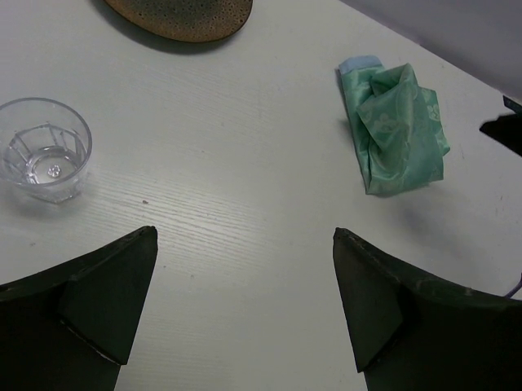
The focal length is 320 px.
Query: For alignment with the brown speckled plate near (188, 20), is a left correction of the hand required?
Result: yes
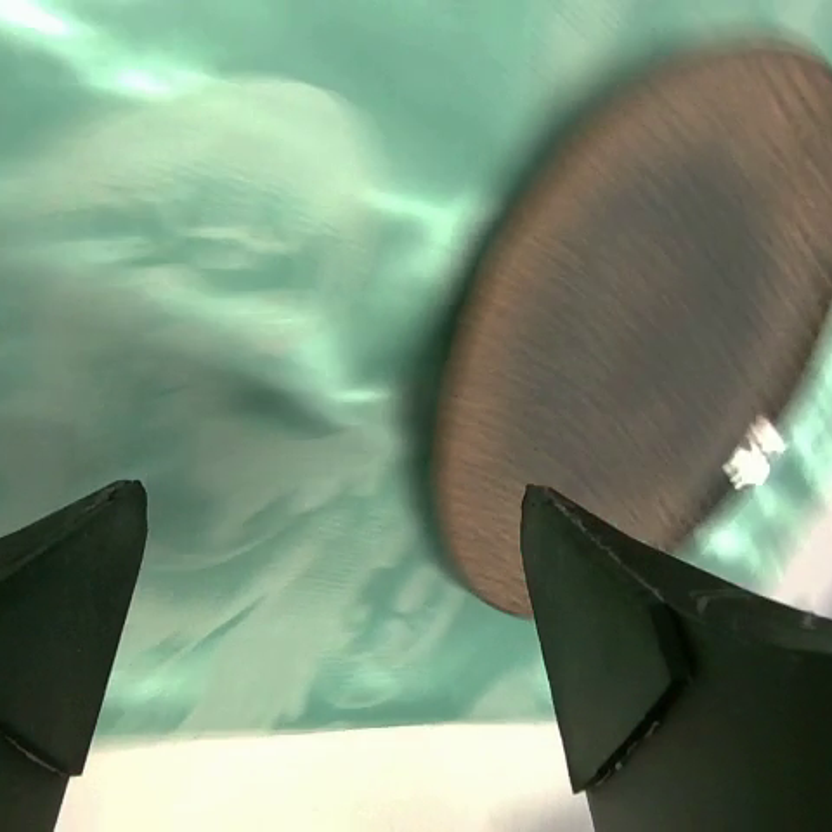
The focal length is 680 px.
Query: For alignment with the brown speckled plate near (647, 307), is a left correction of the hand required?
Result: no
